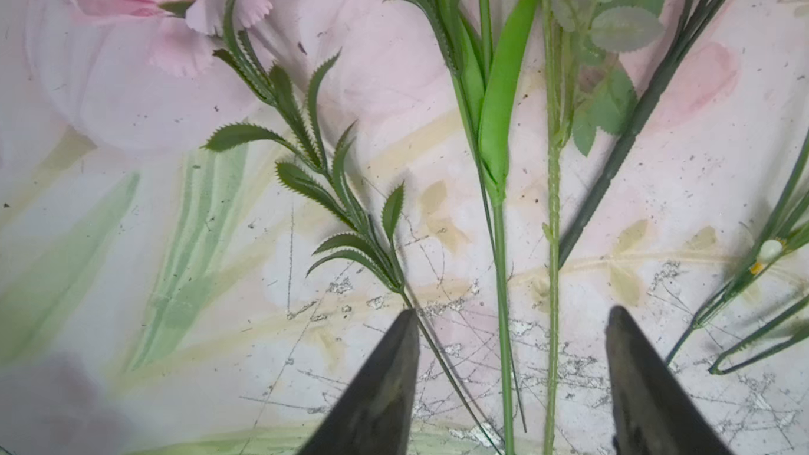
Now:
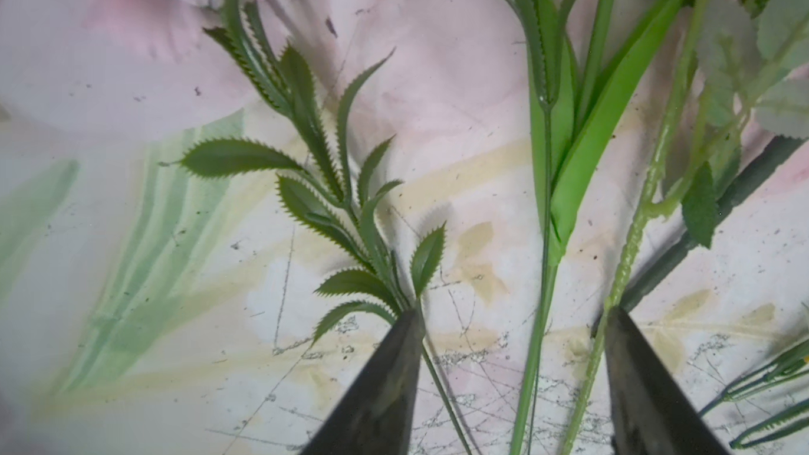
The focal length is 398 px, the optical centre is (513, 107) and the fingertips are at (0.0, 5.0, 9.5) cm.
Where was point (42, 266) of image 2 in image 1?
[116, 259]
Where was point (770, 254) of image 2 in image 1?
[692, 179]
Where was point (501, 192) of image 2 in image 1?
[447, 154]
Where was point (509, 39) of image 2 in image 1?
[428, 34]
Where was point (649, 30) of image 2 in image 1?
[518, 4]
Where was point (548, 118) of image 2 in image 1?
[461, 82]
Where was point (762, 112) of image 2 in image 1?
[597, 38]
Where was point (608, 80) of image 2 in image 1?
[495, 44]
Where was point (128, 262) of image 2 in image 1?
[175, 248]
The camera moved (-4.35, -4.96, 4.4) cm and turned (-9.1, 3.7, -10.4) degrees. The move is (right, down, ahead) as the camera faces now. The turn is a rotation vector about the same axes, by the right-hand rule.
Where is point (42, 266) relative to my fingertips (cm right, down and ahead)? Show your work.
In image 1: (116, 259)
Lens distortion: small
Corrected for the turn = (116, 259) rotated by (9.1, -3.7, 10.4) degrees = (60, 121)
Shift in y = 121 − 266 = -145 px
Pixels from centre = 121 − 107 = 14 px
Depth = (focal length × move down − pixels from centre × move ahead) ÷ shift = (398 × (-4.96) − 14 × 4.4) ÷ (-145) = (-1974.08 − 61.6) ÷ (-145) = -2035.68 ÷ (-145) = 14.0 cm
Right of the camera ≈ -16.7 cm
Down from the camera ≈ 5.3 cm
From the fingertips = (right, down, depth) − fingertips = (-16.7, 5.3, 14.0) − (0.0, 5.0, 9.5) = (-16.7, 0.3, 4.5) cm
If I closed now, would that point be between the fingertips? no
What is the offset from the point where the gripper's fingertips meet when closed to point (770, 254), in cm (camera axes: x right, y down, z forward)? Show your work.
In image 1: (692, 179)
Lens distortion: small
Corrected for the turn = (692, 179) rotated by (9.1, -3.7, 10.4) degrees = (649, 142)
Shift in x = 649 − 770 = -121 px
Pixels from centre = 649 − 513 = 136 px
Depth = (focal length × move right − pixels from centre × move ahead) ÷ shift = (398 × (-4.35) − 136 × 4.4) ÷ (-121) = (-1731.3 − 598.4) ÷ (-121) = -2329.7 ÷ (-121) = 19.3 cm
Right of the camera ≈ 12.5 cm
Down from the camera ≈ 6.7 cm
From the fingertips = (right, down, depth) − fingertips = (12.5, 6.7, 19.3) − (0.0, 5.0, 9.5) = (12.5, 1.7, 9.8) cm
If I closed now, would that point be between the fingertips? no
